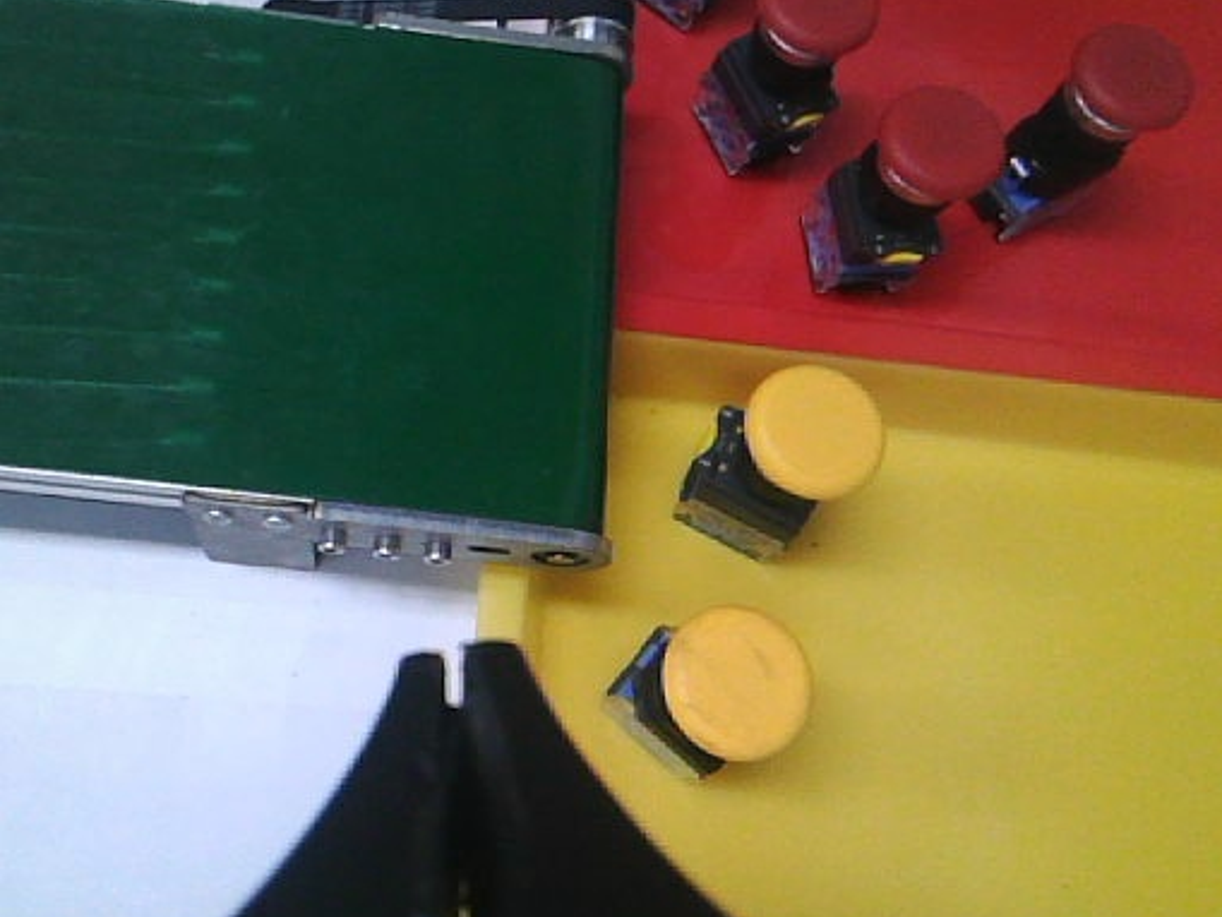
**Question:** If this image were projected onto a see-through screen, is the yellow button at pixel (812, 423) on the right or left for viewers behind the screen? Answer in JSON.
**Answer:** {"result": "left"}

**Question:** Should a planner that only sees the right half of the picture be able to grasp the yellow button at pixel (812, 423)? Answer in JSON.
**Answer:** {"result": "yes"}

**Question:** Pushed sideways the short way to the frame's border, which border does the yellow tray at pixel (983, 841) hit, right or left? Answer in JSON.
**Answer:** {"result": "right"}

